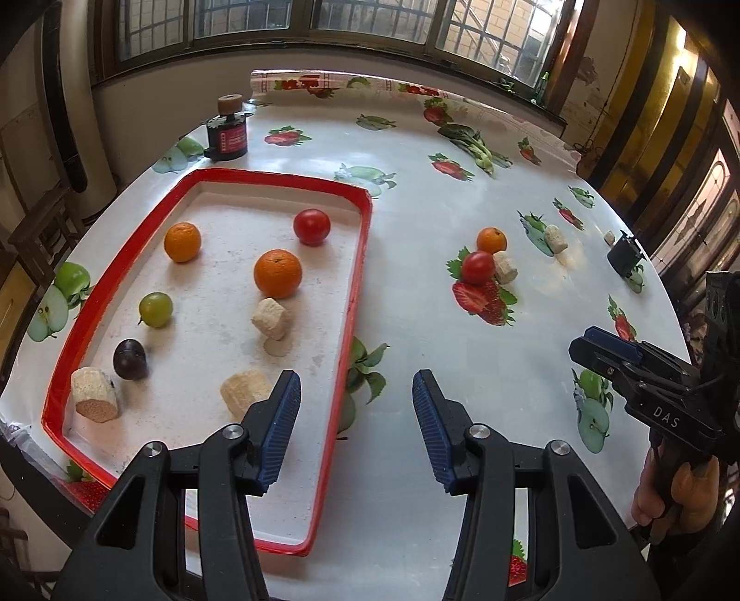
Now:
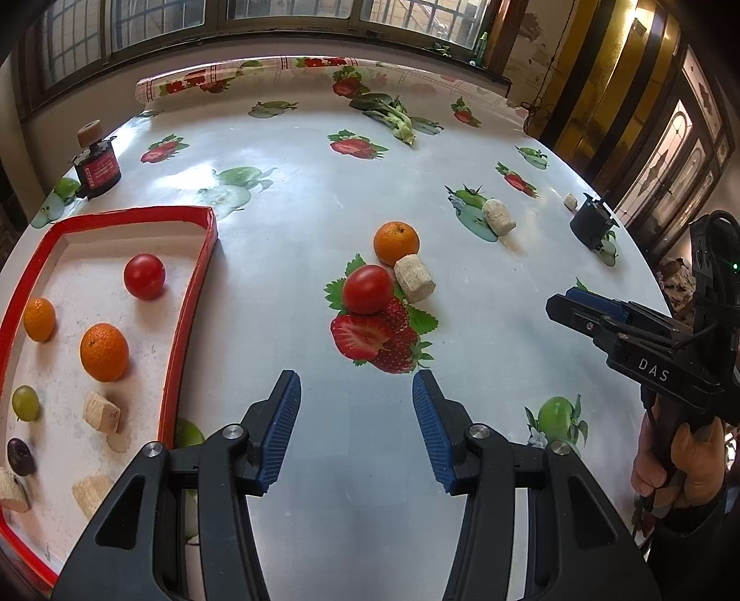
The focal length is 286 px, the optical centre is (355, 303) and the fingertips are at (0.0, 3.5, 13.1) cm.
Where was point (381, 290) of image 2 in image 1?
[488, 268]
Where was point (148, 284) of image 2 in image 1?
[319, 232]
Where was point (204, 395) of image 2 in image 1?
[365, 319]
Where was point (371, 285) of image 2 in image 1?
[481, 264]
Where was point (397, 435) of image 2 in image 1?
[496, 364]
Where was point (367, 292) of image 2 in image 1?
[478, 268]
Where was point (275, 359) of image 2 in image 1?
[416, 302]
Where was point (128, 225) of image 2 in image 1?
[279, 187]
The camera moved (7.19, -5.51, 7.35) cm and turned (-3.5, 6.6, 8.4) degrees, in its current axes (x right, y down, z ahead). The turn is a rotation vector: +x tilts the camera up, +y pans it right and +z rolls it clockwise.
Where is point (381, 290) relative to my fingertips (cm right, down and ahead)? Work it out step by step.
Match in image 1: (488, 268)
Lens distortion: too large to triangulate
Depth ≈ 17.7 cm
Right of the camera = (x − centre x) × depth / focal length = (381 − 355) × 17.7 / 286 = 1.6 cm
Down from the camera = (y − centre y) × depth / focal length = (290 − 303) × 17.7 / 286 = -0.8 cm
Offset = (right, down, depth) − fingertips = (1.6, -0.8, 17.7) − (0.0, 3.5, 13.1) = (1.6, -4.3, 4.6) cm
Would closing now pinch that exact spot? no
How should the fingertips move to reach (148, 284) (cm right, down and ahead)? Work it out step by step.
Match in image 1: (319, 232)
Lens distortion: too large to triangulate
Depth ≈ 15.5 cm
Right of the camera ≈ -13.9 cm
Down from the camera ≈ -1.3 cm
Offset = (right, down, depth) − fingertips = (-13.9, -1.3, 15.5) − (0.0, 3.5, 13.1) = (-13.9, -4.8, 2.4) cm
Would closing now pinch that exact spot? no
